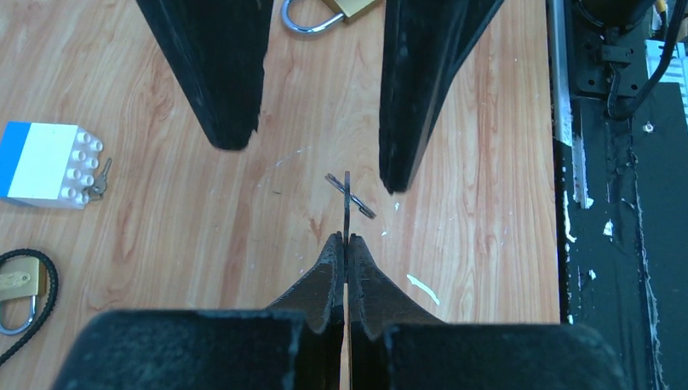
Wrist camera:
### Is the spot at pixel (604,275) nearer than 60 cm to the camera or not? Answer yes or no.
Yes

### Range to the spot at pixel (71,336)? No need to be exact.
29 cm

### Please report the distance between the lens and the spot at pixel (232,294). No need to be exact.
29 cm

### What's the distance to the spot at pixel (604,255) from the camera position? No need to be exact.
30 cm

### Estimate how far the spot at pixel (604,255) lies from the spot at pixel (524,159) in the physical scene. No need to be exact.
10 cm

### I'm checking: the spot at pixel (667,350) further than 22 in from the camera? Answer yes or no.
No

